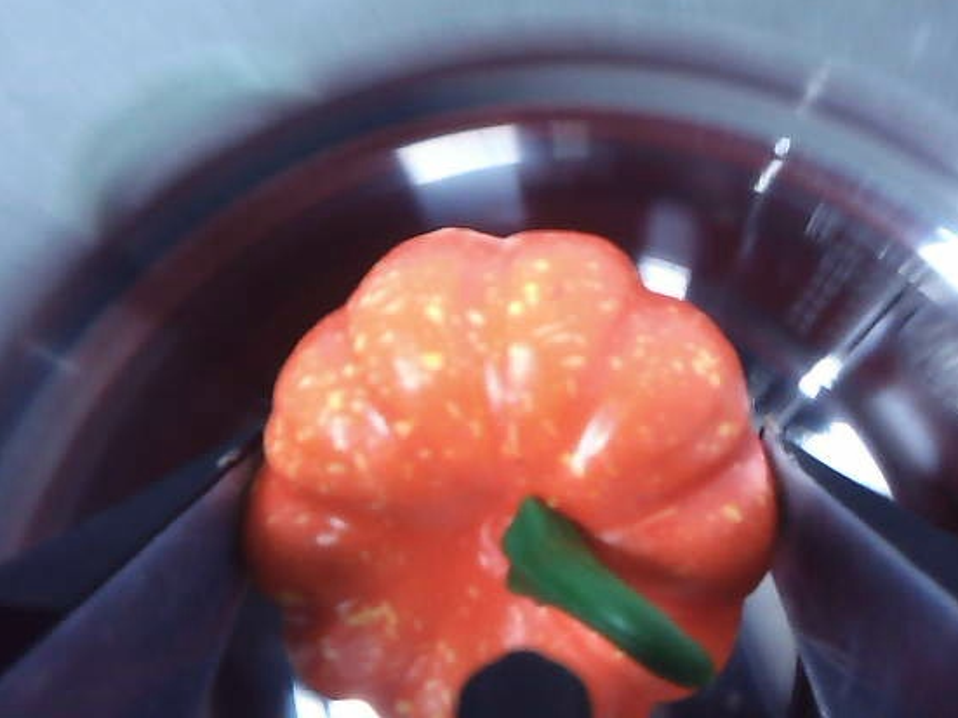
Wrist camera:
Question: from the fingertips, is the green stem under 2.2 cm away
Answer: no

